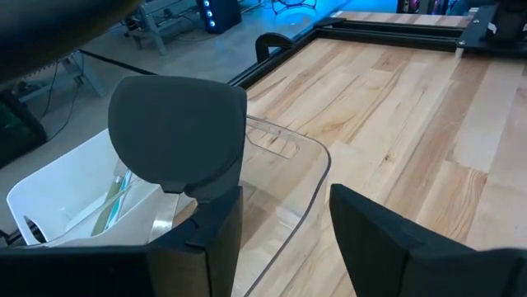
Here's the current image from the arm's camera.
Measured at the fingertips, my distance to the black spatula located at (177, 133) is 178 millimetres.
